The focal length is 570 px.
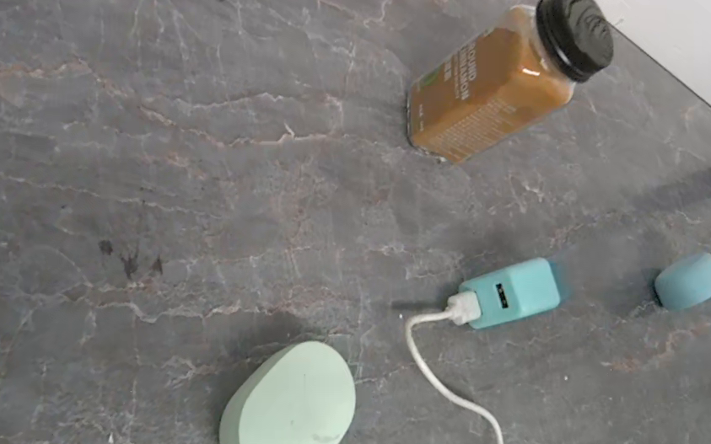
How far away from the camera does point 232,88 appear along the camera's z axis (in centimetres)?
27.3

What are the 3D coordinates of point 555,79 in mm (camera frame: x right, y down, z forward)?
(96, -64, 288)

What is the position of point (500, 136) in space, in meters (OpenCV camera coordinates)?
(0.079, -0.044, 0.326)

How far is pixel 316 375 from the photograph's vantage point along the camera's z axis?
0.736 feet

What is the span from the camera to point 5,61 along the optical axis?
0.210 meters

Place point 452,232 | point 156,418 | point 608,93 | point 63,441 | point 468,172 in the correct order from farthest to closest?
point 608,93 > point 468,172 > point 452,232 > point 156,418 > point 63,441

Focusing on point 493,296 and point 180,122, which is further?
point 493,296

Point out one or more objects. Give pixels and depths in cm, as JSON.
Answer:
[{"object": "pale mint-green oval earbud case", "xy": [285, 418], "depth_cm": 20.9}, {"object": "small teal cube charger", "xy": [508, 292], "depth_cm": 30.2}]

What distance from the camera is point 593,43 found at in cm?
27.9

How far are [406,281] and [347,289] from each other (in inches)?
1.58

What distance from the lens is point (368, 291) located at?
0.945 feet

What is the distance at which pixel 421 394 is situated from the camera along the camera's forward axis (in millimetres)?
288

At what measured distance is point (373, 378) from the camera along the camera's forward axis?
0.273 metres

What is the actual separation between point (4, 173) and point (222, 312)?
0.096 m

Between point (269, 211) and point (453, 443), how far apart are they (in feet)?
0.478

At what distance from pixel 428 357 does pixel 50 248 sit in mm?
189

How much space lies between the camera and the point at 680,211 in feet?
1.791

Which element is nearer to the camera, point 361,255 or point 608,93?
point 361,255
